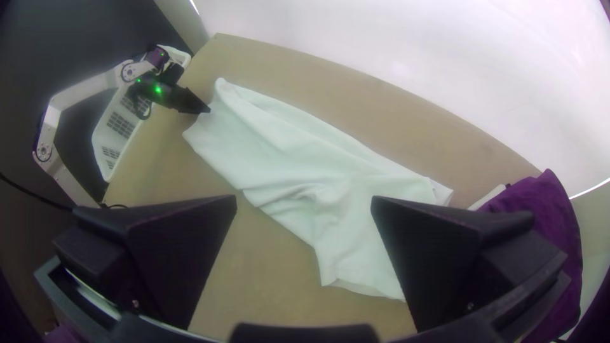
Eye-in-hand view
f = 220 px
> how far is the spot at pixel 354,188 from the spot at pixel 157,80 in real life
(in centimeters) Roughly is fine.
48 centimeters
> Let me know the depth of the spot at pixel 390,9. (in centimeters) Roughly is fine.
43 centimeters
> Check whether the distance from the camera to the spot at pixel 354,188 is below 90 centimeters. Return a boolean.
True
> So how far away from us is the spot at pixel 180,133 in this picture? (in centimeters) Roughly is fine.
52 centimeters
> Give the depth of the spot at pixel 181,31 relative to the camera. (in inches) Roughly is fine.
48 inches
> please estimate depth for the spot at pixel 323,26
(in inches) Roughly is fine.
23 inches
